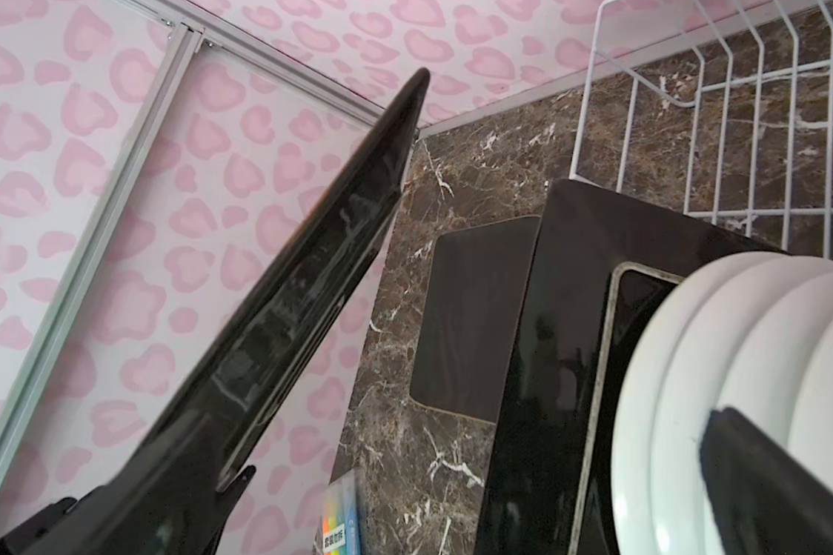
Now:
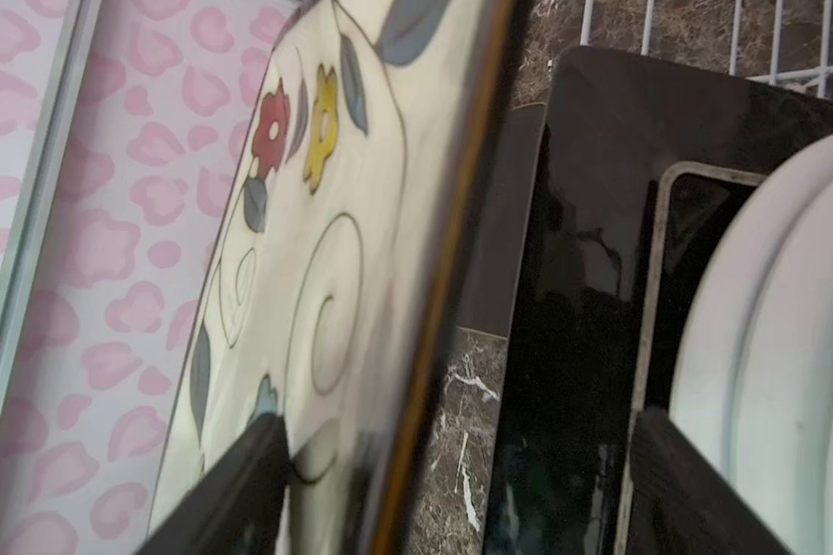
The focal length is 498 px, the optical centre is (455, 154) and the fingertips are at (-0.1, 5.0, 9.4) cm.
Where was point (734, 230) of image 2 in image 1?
[660, 311]
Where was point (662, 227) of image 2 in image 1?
[613, 304]
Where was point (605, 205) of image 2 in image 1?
[577, 287]
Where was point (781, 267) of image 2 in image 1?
[686, 338]
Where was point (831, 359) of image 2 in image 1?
[708, 404]
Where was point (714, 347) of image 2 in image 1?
[642, 393]
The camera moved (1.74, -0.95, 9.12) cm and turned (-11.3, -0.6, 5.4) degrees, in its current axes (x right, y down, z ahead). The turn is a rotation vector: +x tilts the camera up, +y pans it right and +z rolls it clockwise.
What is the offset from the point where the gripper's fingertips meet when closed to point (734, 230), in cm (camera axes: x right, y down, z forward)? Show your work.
Same point in image 1: (660, 311)
Lens distortion: small
Corrected for the turn = (660, 311) rotated by (11.3, 0.6, -5.4) degrees = (667, 189)
Disparity in x = 667 - 734 = -67 px
Pixels from centre = 667 - 455 = 212 px
Depth = (focal length * move right - pixels from centre * move ahead) / disparity = (498 * 1.74 - 212 * 9.12) / (-67) = (866.52 - 1933.44) / (-67) = -1066.92 / (-67) = 15.9 cm
Right of the camera = (x - centre x) * depth / focal length = (734 - 455) * 15.9 / 498 = 8.9 cm
Down from the camera = (y - centre y) * depth / focal length = (230 - 154) * 15.9 / 498 = 2.4 cm
From the fingertips = (right, down, depth) - fingertips = (8.9, 2.4, 15.9) - (-0.1, 5.0, 9.4) = (9.0, -2.6, 6.5) cm
Is that point where the fingertips would close? no
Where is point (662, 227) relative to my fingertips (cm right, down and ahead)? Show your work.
Same point in image 1: (613, 304)
Lens distortion: small
Corrected for the turn = (613, 304) rotated by (11.3, 0.6, -5.4) degrees = (622, 187)
Disparity in x = 622 - 662 = -40 px
Pixels from centre = 622 - 455 = 167 px
Depth = (focal length * move right - pixels from centre * move ahead) / disparity = (498 * 1.74 - 167 * 9.12) / (-40) = (866.52 - 1523.04) / (-40) = -656.52 / (-40) = 16.4 cm
Right of the camera: about 6.8 cm
Down from the camera: about 2.2 cm
From the fingertips = (right, down, depth) - fingertips = (6.8, 2.2, 16.4) - (-0.1, 5.0, 9.4) = (6.9, -2.8, 7.0) cm
Is that point where the fingertips would close? no
